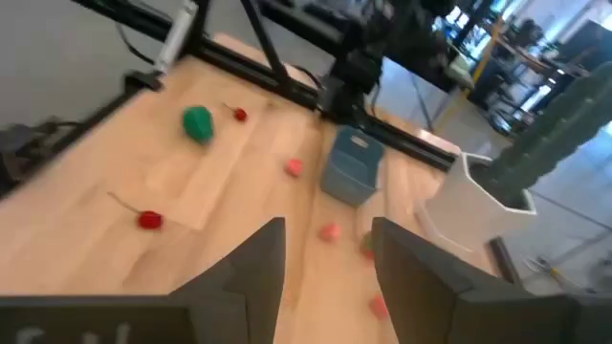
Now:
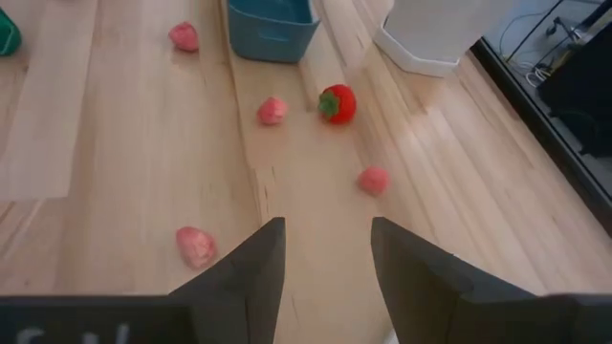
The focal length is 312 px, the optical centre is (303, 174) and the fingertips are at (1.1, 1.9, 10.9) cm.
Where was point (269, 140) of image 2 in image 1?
[321, 249]
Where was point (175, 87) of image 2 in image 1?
[278, 193]
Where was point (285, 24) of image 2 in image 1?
[357, 183]
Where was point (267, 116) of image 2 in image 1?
[325, 233]
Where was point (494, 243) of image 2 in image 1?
out of view
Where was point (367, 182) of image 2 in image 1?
[376, 305]
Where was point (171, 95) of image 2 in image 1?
[274, 197]
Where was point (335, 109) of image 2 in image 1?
[370, 247]
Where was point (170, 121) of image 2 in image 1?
[268, 212]
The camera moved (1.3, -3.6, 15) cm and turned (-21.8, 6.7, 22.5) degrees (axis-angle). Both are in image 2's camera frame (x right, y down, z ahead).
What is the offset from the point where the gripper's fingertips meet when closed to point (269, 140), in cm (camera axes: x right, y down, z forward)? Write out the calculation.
Same point in image 1: (321, 249)
Lens distortion: small
Without the rotation = (321, 249) rotated by (21.8, -6.7, -22.5) degrees = (289, 126)
Shift in x = 289 - 269 = 20 px
Pixels from centre = 289 - 303 = -14 px
Depth = (focal length * move right - pixels from centre * move ahead) / shift = (312 * 1.3 - (-14) * 15) / 20 = (405.6 - (-210)) / 20 = 615.6 / 20 = 30.8 cm
Right of the camera = (x - centre x) * depth / focal length = (269 - 303) * 30.8 / 312 = -3.4 cm
Down from the camera = (y - centre y) * depth / focal length = (140 - 174) * 30.8 / 312 = -3.4 cm
From the fingertips = (right, down, depth) - fingertips = (-3.4, -3.4, 30.8) - (1.1, 1.9, 10.9) = (-4.5, -5.3, 19.9) cm
Is that point where the fingertips would close? no
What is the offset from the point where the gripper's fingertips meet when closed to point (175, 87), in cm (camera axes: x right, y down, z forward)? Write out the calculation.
Same point in image 1: (278, 193)
Lens distortion: small
Without the rotation = (278, 193) rotated by (21.8, -6.7, -22.5) degrees = (225, 90)
Shift in x = 225 - 175 = 50 px
Pixels from centre = 225 - 303 = -78 px
Depth = (focal length * move right - pixels from centre * move ahead) / shift = (312 * 1.3 - (-78) * 15) / 50 = (405.6 - (-1170)) / 50 = 1575.6 / 50 = 31.5 cm
Right of the camera ≈ -13.1 cm
Down from the camera ≈ -8.9 cm
From the fingertips = (right, down, depth) - fingertips = (-13.1, -8.9, 31.5) - (1.1, 1.9, 10.9) = (-14.2, -10.8, 20.6) cm
Is that point where the fingertips would close? no
